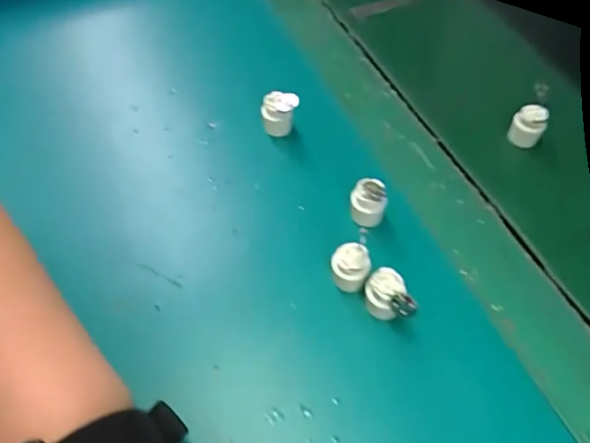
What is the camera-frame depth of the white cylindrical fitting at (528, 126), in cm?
38.8
